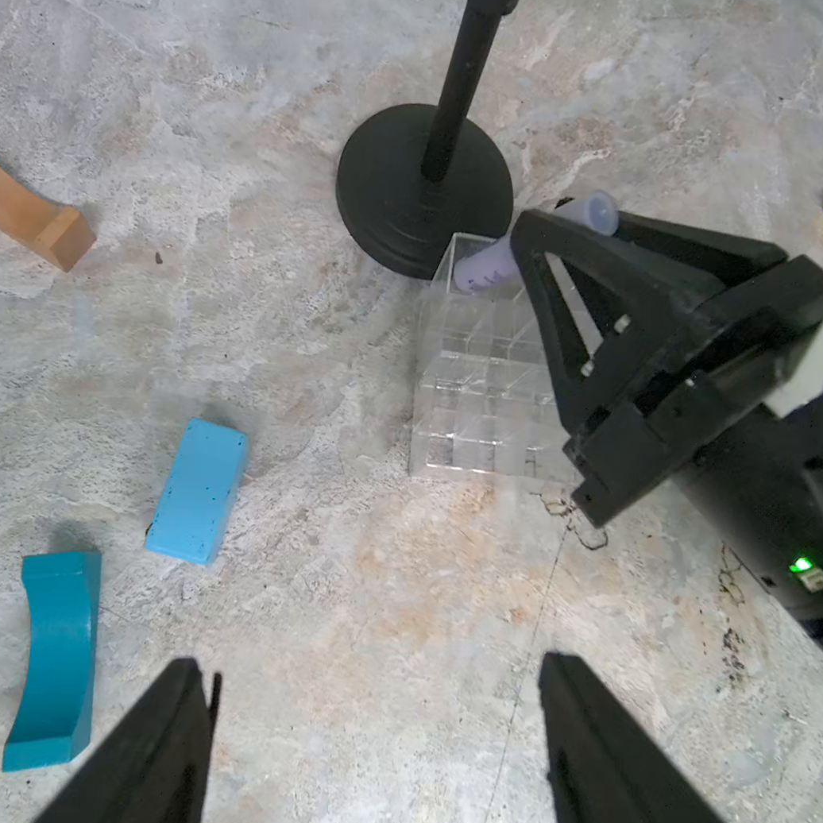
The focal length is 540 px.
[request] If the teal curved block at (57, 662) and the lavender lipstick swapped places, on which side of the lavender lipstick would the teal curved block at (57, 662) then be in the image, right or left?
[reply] right
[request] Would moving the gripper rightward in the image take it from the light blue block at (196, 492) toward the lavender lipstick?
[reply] yes
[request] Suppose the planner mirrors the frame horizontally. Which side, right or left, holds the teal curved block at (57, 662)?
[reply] right
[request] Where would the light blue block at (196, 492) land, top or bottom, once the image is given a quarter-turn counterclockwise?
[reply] bottom
